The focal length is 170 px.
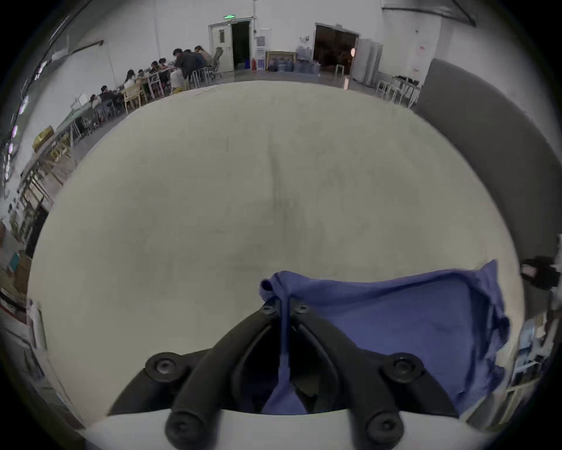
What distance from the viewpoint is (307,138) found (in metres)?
0.360

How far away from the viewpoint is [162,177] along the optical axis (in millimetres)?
279

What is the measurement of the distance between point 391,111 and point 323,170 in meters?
0.833

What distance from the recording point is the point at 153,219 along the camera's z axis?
226mm

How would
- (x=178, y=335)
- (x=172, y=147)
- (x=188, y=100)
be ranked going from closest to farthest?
(x=178, y=335)
(x=172, y=147)
(x=188, y=100)

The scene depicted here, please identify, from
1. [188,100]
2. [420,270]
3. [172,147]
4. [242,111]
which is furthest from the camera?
[188,100]

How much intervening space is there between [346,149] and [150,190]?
1.425 ft

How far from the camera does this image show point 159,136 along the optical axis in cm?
38.0

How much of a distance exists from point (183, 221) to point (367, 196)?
0.309 m

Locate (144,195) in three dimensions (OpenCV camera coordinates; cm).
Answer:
(-26.9, -5.9, 25.3)

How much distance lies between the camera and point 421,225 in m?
0.245

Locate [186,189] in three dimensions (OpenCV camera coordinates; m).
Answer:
(-0.167, -0.064, 0.261)

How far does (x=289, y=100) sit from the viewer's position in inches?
20.65

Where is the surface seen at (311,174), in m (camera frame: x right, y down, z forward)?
(0.054, -0.092, 0.289)

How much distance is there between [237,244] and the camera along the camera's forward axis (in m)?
0.213

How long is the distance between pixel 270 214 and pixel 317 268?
101 mm

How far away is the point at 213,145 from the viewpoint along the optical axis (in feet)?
1.096

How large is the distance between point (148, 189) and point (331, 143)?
0.416 meters

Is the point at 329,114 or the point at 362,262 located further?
the point at 329,114

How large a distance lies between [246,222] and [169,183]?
0.620 feet

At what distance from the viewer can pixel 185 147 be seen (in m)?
0.335

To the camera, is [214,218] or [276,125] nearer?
[214,218]
